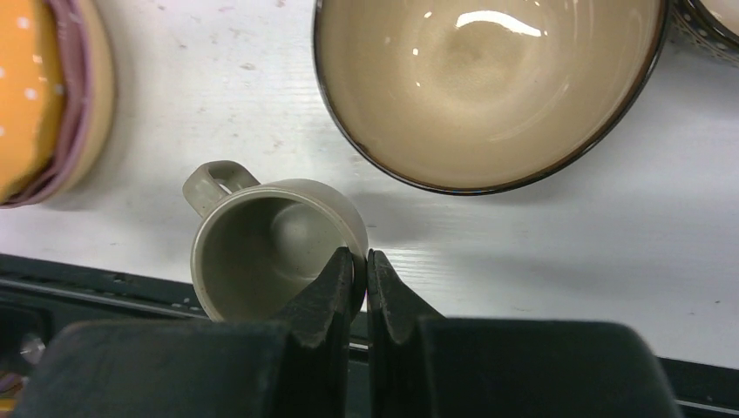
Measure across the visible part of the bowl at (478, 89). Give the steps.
Actual size ≈ 11.5 cm
Edge pixels: (323, 97), (635, 97)
Size in pixels = 635 - 323 = 312 px
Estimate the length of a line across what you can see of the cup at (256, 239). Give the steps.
Actual size ≈ 6.4 cm
Edge pixels: (193, 242), (366, 234)
Size in pixels = sqrt((366 - 193)^2 + (242 - 234)^2) = 173 px
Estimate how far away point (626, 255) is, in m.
0.19
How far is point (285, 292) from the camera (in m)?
0.17
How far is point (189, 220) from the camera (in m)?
0.28
